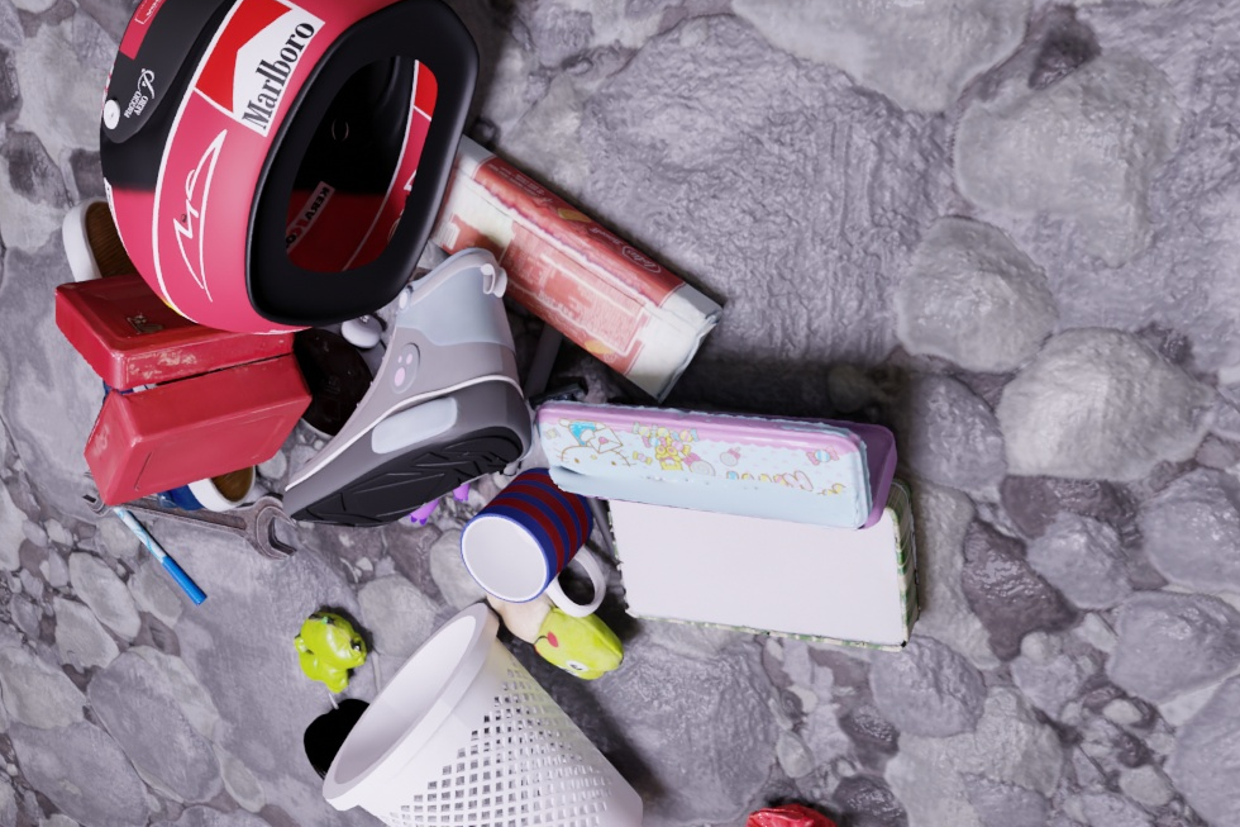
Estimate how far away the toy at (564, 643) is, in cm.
90.9
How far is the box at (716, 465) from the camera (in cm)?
74.1
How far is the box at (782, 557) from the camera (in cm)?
79.9
